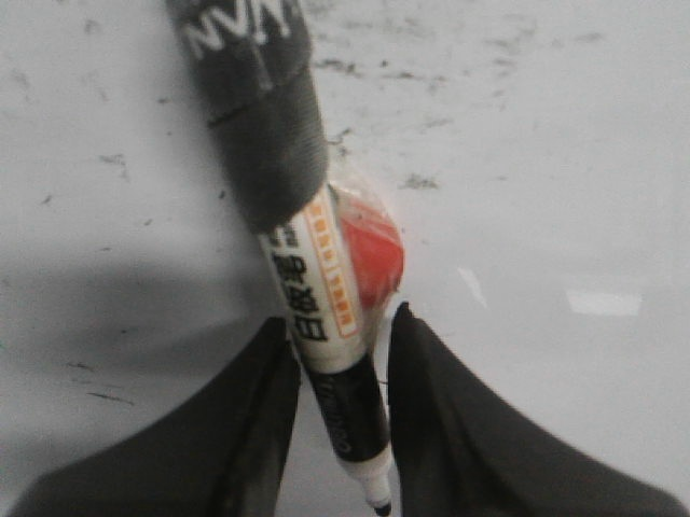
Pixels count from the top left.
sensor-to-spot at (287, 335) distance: 0.117 meters
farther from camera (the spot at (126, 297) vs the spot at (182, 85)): the spot at (126, 297)
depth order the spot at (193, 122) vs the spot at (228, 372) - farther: the spot at (193, 122)
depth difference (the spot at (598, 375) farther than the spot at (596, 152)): 0.031 meters
